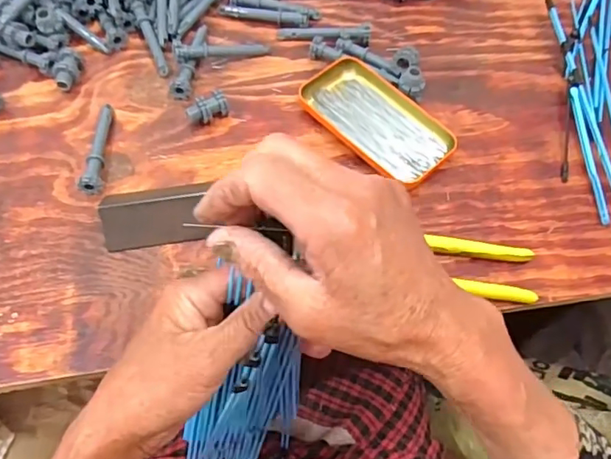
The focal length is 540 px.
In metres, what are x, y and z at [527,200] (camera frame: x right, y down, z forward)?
(0.198, -0.026, 0.479)

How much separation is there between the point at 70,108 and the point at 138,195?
0.13 metres

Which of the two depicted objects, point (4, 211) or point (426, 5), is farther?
point (426, 5)

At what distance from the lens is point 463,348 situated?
24.5cm

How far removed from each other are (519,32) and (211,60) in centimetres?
33.8

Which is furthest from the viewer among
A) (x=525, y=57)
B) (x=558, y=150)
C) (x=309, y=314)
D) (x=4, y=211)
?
(x=525, y=57)

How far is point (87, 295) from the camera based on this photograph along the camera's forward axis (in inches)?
16.72

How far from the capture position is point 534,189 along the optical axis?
48.4 centimetres

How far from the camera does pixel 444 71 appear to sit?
557 mm

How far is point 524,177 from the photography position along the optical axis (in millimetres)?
492

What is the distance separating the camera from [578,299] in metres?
0.44

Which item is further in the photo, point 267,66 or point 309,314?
point 267,66

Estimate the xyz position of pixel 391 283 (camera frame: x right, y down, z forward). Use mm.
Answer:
(38, 24, 238)

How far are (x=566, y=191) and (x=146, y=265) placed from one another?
0.38 m

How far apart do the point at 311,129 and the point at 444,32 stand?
20.1 centimetres

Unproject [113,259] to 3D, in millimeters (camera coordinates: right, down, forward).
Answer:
(-156, 24, 440)

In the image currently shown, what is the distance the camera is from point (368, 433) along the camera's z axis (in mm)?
582

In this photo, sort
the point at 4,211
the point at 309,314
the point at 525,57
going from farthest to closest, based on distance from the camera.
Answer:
the point at 525,57, the point at 4,211, the point at 309,314

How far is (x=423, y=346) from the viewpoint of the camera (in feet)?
0.80

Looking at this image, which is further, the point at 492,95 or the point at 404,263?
the point at 492,95

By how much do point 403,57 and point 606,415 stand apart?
0.45m

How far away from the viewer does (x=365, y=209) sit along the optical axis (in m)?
0.24

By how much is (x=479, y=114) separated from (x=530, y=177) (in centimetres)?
8.3
